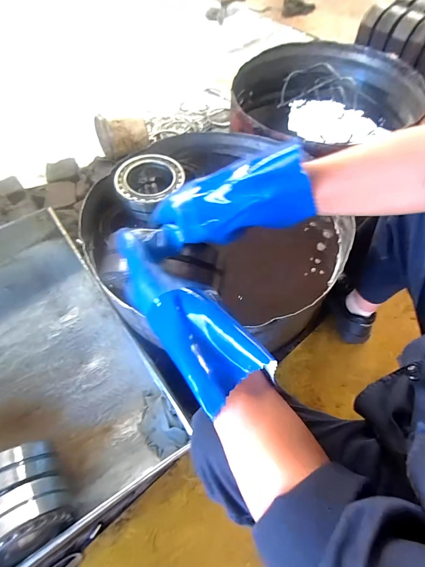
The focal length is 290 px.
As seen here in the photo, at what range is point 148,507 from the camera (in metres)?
0.638

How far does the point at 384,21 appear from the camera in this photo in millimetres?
1369

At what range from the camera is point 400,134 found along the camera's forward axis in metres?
0.296

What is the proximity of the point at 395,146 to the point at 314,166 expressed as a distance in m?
0.082

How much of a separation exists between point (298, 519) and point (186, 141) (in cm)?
78.3

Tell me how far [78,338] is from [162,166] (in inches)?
18.65

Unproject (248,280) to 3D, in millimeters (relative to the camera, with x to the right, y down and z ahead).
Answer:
(79, -7, 635)

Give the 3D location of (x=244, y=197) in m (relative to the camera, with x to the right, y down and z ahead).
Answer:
(0.032, -0.086, 0.293)

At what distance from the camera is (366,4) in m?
1.964

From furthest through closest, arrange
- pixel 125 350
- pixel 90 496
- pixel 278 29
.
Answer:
pixel 278 29
pixel 125 350
pixel 90 496

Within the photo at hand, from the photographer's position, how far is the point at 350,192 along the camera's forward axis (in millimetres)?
298

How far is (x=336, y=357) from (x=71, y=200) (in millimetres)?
1067

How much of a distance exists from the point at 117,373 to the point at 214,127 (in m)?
1.196

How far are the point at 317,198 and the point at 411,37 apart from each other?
166.2cm

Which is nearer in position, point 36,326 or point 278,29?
point 36,326

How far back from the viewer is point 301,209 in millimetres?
313

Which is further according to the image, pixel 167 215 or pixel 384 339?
pixel 384 339

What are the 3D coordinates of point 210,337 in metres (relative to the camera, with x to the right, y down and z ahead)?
(-0.002, 0.050, 0.268)

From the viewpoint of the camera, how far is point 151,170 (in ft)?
2.418

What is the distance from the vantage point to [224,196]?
0.965 feet

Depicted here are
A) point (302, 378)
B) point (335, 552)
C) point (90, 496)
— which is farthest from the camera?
point (302, 378)

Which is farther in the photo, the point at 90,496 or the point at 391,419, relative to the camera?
the point at 90,496

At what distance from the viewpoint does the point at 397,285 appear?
626 millimetres
